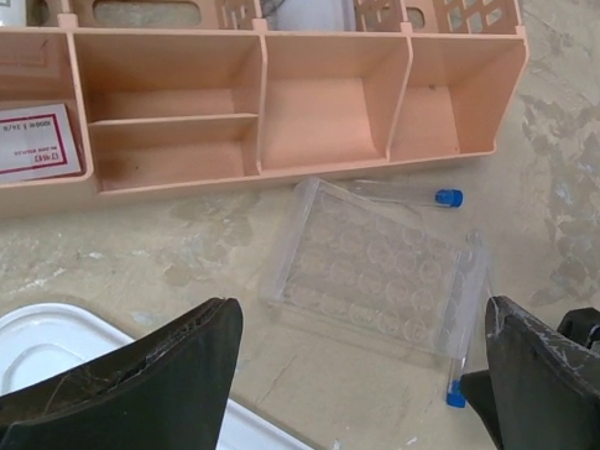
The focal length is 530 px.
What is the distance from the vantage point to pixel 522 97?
1.332 ft

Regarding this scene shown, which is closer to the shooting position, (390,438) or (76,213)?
(76,213)

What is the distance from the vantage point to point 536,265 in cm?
39.3

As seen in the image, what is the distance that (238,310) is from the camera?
154mm

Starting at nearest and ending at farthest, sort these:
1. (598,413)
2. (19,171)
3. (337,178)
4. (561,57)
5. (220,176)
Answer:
(598,413)
(19,171)
(220,176)
(337,178)
(561,57)

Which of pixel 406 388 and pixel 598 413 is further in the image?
pixel 406 388

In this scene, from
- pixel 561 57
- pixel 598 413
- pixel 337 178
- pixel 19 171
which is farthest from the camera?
pixel 561 57

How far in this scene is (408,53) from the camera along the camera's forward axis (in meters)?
0.279

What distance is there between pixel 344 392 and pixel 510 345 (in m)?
0.241

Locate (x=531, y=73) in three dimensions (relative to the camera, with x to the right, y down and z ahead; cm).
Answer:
(19.0, -12.5, 41.1)

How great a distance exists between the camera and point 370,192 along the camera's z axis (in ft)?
1.173

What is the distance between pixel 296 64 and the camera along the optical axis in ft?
0.983

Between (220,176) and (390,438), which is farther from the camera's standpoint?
(390,438)

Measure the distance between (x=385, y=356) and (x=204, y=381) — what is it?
9.71 inches

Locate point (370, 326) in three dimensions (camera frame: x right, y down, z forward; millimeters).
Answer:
(47, 68, 350)

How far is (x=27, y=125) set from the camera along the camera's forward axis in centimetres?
29.3

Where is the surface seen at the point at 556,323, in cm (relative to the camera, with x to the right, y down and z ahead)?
(20.2, 7.8, 39.4)

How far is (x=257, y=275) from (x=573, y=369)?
10.17 inches

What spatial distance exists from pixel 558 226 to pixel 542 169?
48 millimetres

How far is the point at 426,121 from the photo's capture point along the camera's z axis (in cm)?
37.6

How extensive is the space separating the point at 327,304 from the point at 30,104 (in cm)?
19.8

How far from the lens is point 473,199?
0.383 meters

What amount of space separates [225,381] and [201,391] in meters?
0.019
